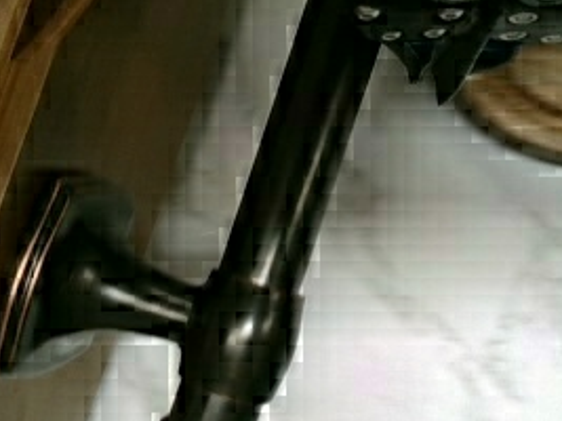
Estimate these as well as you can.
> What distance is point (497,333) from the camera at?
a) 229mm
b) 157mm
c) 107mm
a) 229mm
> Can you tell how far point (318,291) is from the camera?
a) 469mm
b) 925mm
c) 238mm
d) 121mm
c) 238mm
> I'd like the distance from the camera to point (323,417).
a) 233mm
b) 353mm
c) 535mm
a) 233mm
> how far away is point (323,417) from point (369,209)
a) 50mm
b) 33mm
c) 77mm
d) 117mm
c) 77mm
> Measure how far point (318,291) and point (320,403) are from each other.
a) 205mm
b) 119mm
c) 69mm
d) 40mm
d) 40mm
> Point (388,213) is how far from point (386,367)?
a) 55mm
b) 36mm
a) 55mm
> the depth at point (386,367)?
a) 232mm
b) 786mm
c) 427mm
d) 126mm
a) 232mm
